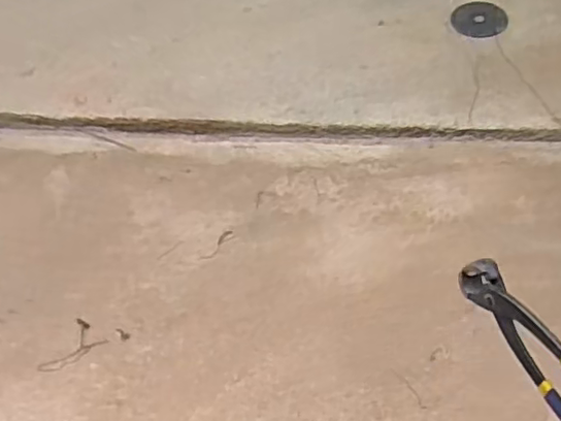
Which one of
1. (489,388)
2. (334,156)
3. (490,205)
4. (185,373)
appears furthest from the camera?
(334,156)

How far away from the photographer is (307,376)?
0.679m

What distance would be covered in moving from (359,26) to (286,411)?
659 mm

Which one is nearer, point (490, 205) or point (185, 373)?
point (185, 373)

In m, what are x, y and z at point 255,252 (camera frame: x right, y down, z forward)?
(-0.028, 0.052, 0.802)

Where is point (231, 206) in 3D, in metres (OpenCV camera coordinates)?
(-0.060, -0.004, 0.862)

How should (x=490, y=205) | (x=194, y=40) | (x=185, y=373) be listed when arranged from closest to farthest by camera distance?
1. (x=185, y=373)
2. (x=490, y=205)
3. (x=194, y=40)

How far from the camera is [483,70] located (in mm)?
933

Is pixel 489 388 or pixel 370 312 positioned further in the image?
pixel 370 312

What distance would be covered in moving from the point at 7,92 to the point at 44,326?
1.562 feet

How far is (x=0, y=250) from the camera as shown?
0.873 meters

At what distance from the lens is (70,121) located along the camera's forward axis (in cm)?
103.4

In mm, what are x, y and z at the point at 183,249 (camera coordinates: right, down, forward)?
(-117, 50, 825)

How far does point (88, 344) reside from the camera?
0.756 meters

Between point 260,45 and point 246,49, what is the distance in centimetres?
2.2

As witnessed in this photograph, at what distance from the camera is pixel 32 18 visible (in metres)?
1.209

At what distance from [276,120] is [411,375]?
17.94 inches

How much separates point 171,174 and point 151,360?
0.946ft

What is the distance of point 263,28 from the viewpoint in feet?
3.583

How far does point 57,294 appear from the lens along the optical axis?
809 millimetres

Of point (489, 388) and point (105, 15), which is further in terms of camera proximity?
point (105, 15)

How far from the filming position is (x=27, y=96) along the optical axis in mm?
1089

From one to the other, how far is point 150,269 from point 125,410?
7.08 inches
